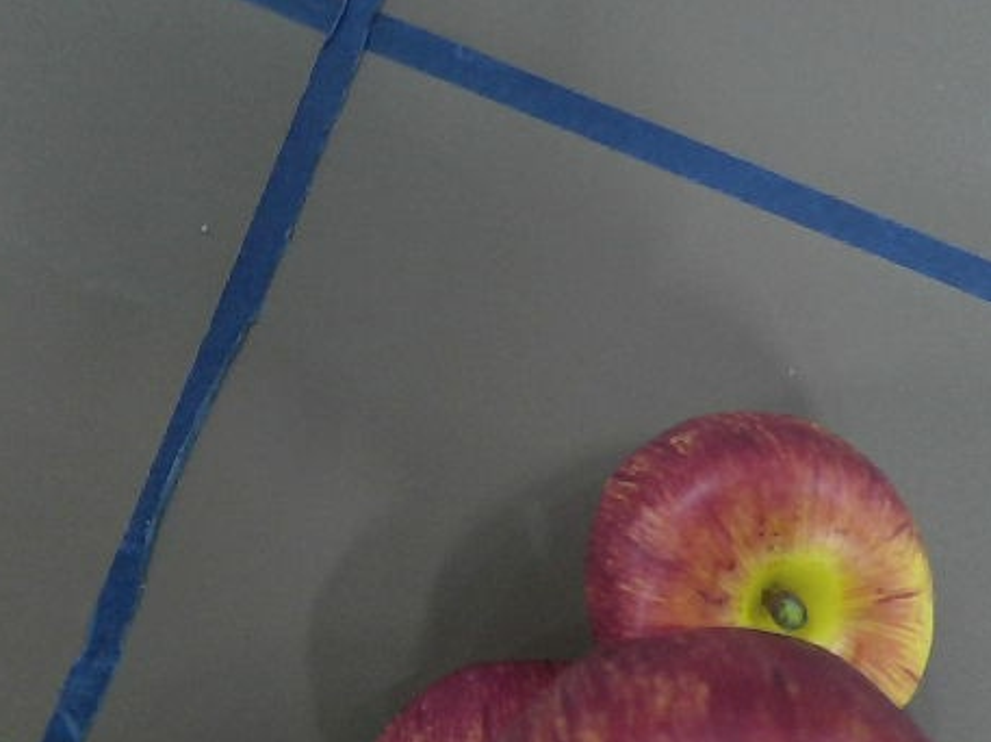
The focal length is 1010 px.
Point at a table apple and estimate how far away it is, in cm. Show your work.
Location: (766, 552)
Opposite edges: (599, 506), (932, 581)
Size in the image = √((932 - 599)² + (581 - 506)²) = 341 px
Actual size ≈ 6.8 cm
Distance from the camera = focal length · actual size / size in the image = 1010 · 6.8 / 341 = 20.1 cm
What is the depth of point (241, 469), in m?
0.244
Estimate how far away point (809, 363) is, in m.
0.256
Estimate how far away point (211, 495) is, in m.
0.243
